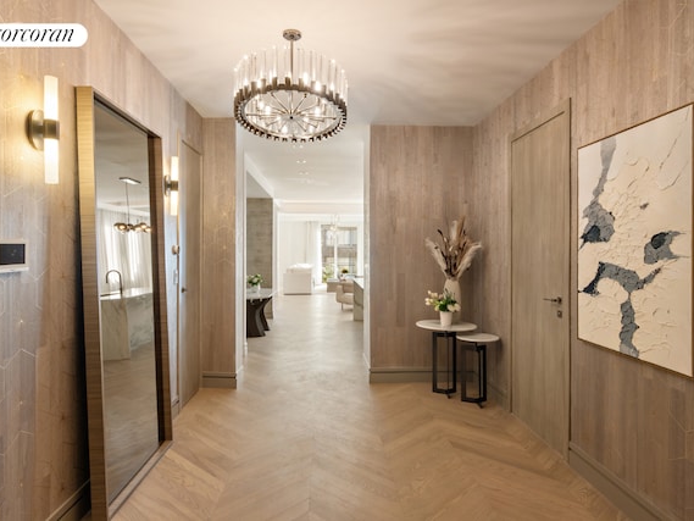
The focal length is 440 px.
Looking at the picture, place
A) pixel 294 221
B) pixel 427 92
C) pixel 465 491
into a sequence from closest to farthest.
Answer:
pixel 465 491, pixel 427 92, pixel 294 221

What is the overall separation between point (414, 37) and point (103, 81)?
1.89 metres

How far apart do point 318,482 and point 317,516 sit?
0.35m

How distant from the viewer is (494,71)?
3.38m

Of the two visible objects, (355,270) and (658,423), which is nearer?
(658,423)

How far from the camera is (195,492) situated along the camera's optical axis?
2.57 m

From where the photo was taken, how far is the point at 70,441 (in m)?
2.23

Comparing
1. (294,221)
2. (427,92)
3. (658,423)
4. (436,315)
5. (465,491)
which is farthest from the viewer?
(294,221)

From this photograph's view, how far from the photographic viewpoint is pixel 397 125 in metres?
4.77

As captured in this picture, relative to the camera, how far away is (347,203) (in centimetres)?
1345

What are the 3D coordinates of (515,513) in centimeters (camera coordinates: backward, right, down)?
(-239, 91, 136)

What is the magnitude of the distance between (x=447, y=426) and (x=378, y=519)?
1421mm

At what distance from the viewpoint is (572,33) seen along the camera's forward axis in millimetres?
2776

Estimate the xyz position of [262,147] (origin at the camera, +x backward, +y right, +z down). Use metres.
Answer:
(-5.83, -1.11, -1.49)

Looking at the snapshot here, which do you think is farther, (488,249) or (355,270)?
(355,270)

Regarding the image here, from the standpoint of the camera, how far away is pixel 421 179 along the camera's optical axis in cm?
482

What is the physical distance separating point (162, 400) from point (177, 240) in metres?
1.33

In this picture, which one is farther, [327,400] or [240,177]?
[240,177]

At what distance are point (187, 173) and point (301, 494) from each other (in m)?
2.88

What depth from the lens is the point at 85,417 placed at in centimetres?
237

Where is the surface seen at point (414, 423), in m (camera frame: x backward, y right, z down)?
(-3.62, 0.55, 1.33)

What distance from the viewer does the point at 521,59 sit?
316 centimetres

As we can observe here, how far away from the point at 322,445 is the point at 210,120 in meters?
3.30
